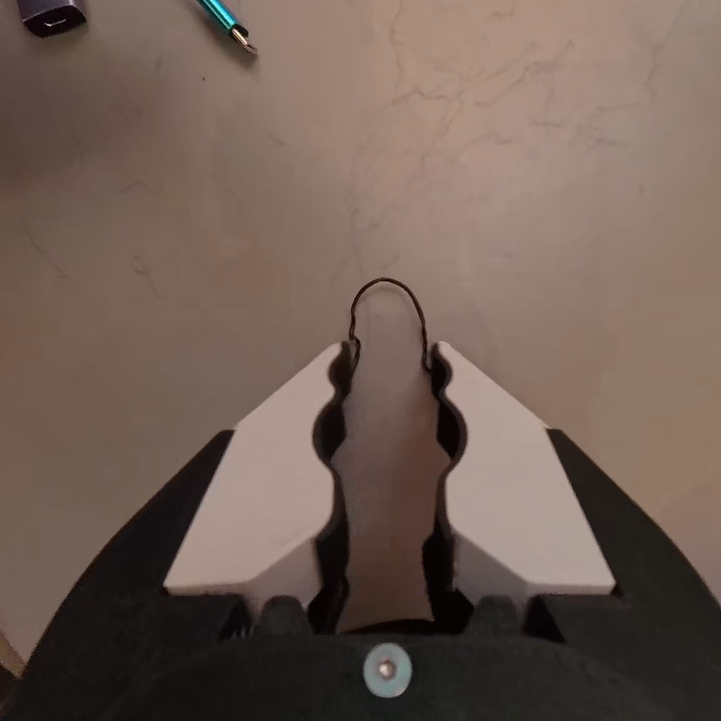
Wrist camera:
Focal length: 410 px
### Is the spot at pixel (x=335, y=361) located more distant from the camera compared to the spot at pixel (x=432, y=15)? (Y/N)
N

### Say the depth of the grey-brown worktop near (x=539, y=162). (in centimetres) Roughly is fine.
around 16 centimetres

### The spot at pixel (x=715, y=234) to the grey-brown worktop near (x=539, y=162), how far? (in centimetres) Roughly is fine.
around 7 centimetres

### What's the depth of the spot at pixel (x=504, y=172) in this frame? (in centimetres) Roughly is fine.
around 16 centimetres

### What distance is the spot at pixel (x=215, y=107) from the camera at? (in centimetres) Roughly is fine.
around 17 centimetres

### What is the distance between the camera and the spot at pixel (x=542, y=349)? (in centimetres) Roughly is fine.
around 15 centimetres

